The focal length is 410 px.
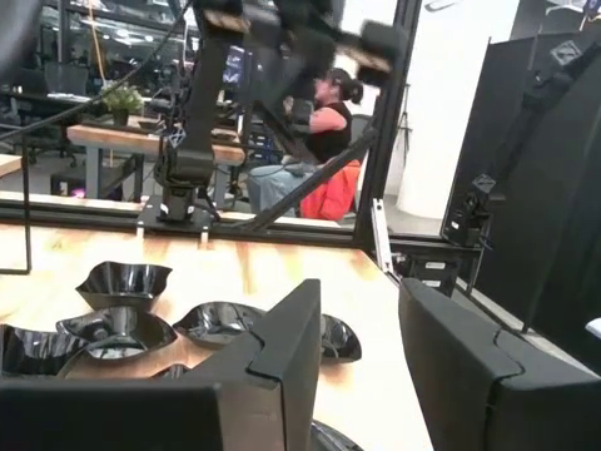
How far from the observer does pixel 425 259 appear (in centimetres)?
85.3

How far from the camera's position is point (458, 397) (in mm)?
70

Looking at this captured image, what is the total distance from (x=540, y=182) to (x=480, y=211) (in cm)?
159.8

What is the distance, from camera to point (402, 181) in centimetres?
375.3

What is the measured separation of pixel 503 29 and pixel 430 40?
0.60 m

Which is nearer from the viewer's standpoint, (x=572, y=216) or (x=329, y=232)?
(x=329, y=232)

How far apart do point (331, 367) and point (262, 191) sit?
203.6 centimetres

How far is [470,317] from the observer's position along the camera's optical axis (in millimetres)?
78

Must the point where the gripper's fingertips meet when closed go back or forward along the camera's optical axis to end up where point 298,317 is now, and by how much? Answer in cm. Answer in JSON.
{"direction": "back", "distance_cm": 2.8}

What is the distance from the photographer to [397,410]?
37.9cm

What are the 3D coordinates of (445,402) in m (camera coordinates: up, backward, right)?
(-0.034, -0.075, 0.028)

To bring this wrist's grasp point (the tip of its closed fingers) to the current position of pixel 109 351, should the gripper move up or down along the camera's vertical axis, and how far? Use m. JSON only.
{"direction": "down", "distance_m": 0.099}

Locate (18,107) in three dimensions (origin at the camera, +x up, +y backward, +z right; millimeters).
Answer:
(1007, -3592, -2396)

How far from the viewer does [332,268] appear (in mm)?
702

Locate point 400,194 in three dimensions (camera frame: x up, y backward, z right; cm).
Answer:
(28.8, -377.6, 94.3)

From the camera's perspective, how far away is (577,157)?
6.269 ft

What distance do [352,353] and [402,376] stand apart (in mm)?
63

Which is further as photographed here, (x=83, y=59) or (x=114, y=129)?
(x=83, y=59)

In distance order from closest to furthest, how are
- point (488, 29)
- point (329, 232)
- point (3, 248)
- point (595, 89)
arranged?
point (3, 248)
point (329, 232)
point (595, 89)
point (488, 29)

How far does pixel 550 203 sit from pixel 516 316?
0.67m

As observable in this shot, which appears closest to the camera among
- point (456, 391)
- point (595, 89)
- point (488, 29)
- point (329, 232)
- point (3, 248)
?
point (456, 391)

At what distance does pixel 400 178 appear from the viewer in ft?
12.22

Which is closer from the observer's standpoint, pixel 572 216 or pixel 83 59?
pixel 572 216

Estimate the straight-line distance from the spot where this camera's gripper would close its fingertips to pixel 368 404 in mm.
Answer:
316

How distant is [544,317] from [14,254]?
230.1cm

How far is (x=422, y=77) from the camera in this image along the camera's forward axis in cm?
358.5

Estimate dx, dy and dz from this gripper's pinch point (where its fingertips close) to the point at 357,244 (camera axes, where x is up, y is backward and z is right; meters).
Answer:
(-0.019, -0.710, 0.100)
